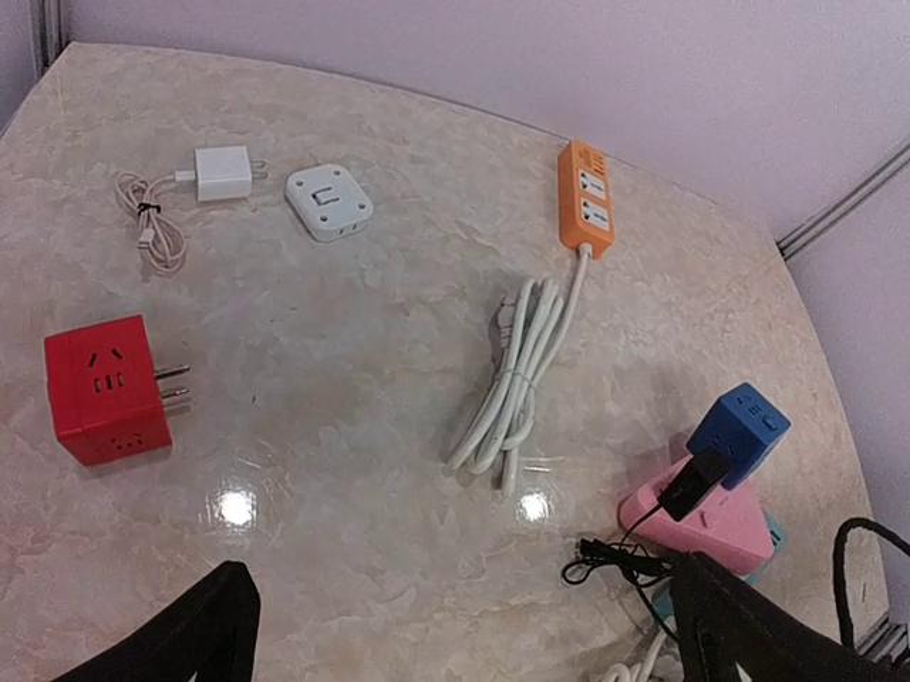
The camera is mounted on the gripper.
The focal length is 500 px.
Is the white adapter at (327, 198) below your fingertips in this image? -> No.
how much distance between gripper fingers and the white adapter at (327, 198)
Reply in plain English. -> It's 340 mm.
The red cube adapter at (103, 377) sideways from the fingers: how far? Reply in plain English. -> For the red cube adapter at (103, 377): 176 mm left.
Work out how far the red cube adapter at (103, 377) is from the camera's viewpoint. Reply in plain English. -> The camera is 207 mm from the red cube adapter at (103, 377).
